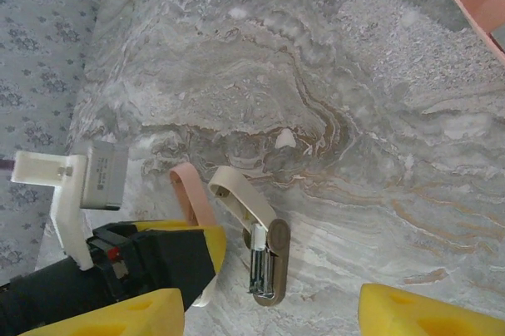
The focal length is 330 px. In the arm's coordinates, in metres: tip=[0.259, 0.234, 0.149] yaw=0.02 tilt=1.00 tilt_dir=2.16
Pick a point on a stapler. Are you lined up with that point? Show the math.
Stapler: at (267, 266)
Where the gripper would land if lowered vertically: (414, 296)
Offset right in the image: about -0.096 m
Offset up in the image: about 0.023 m
Image right, in the arm's axes = (cos(yaw), sin(yaw)) = (cos(0.02), sin(0.02)) = (1.000, 0.020)
Image up, in the arm's axes = (-sin(yaw), cos(yaw)) = (-0.020, 1.000)
Move = offset right * image right + offset up * image up = -0.096 * (1.000, 0.020) + 0.023 * (-0.020, 1.000) = (-0.096, 0.021) m
Goal = tip + move = (0.259, 0.234) + (-0.096, 0.021) = (0.163, 0.255) m
Length of the move = sqrt((-0.096)^2 + 0.021^2) = 0.098 m
Lined up (within 0.02 m)? 0.098 >= 0.02, so no
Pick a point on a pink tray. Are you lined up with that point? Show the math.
Pink tray: at (497, 3)
Where the gripper would land if lowered vertically: (414, 296)
Offset right in the image: about 0.077 m
Offset up in the image: about 0.164 m
Image right, in the arm's axes = (cos(yaw), sin(yaw)) = (cos(0.02), sin(0.02)) = (1.000, 0.020)
Image up, in the arm's axes = (-sin(yaw), cos(yaw)) = (-0.020, 1.000)
Move = offset right * image right + offset up * image up = 0.077 * (1.000, 0.020) + 0.164 * (-0.020, 1.000) = (0.074, 0.166) m
Goal = tip + move = (0.259, 0.234) + (0.074, 0.166) = (0.333, 0.400) m
Length of the move = sqrt(0.074^2 + 0.166^2) = 0.182 m
Lined up (within 0.02 m)? 0.182 >= 0.02, so no
